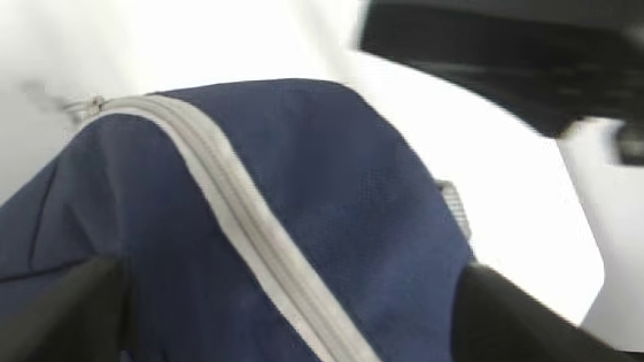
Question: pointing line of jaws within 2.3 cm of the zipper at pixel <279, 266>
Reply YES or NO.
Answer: YES.

